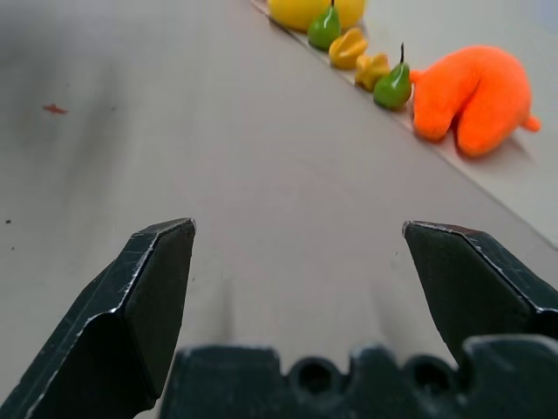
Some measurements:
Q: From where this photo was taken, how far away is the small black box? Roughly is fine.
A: I'd need a view that shows the small black box, and this one doesn't.
